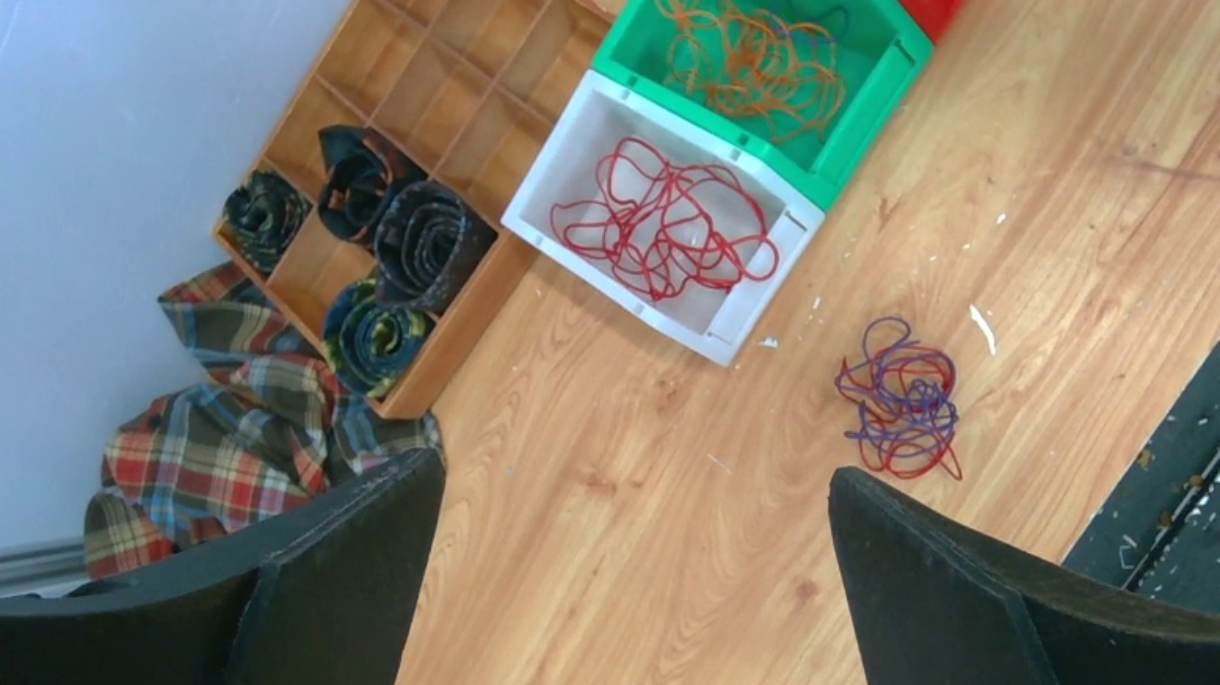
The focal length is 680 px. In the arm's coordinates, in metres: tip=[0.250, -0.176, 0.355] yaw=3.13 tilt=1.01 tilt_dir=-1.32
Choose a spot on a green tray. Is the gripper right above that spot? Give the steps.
Green tray: pixel (885, 47)
Where the gripper would land: (827, 450)
Error right in the image ~ 0.042 m
Error up in the image ~ 0.263 m
Image right, in the arm's axes = (cos(yaw), sin(yaw)) = (cos(3.13), sin(3.13)) = (-1.000, 0.012)
Image up, in the arm's axes = (-sin(yaw), cos(yaw)) = (-0.012, -1.000)
Move = error right * image right + error up * image up = 0.042 * (-1.000, 0.012) + 0.263 * (-0.012, -1.000) = (-0.045, -0.262) m
Target = tip + move = (0.250, -0.176) + (-0.045, -0.262) = (0.205, -0.438) m
Length of the move = sqrt((-0.045)**2 + (-0.262)**2) = 0.266 m
Lined up (within 0.02 m)? 0.266 >= 0.02, so no
